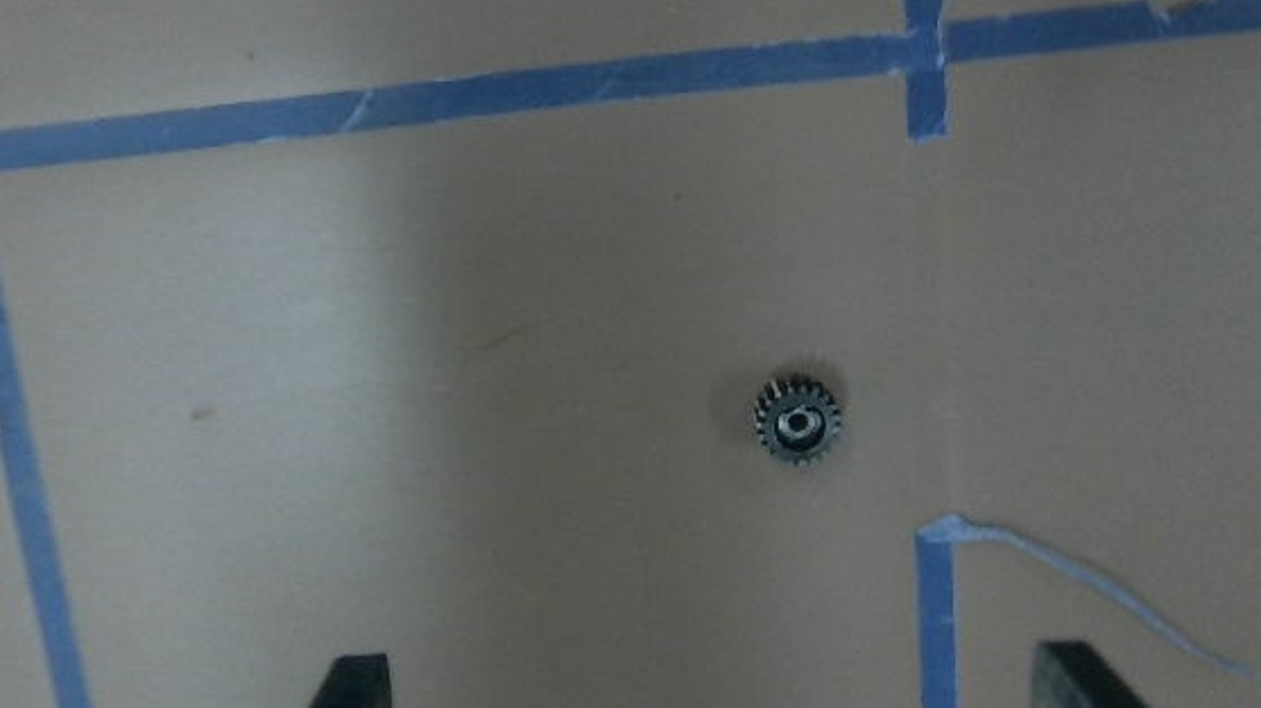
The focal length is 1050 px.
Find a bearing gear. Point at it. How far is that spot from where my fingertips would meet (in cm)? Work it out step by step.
Where the fingertips would meet: at (703, 672), depth ≈ 16.0 cm
Bearing gear: at (793, 417), depth ≈ 27.1 cm
Ahead = object depth − fingertip depth = 27.1 − 16.0 = 11.1 cm
Right of the fingertips ≈ 3.2 cm
Down from the fingertips ≈ -2.6 cm
Distance = √(ahead² + right² + down²) = √(11.1² + 3.2² + (-2.6)²) = 11.8 cm
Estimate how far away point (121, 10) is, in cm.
25.3
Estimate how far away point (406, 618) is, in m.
0.288
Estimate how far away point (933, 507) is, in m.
0.280
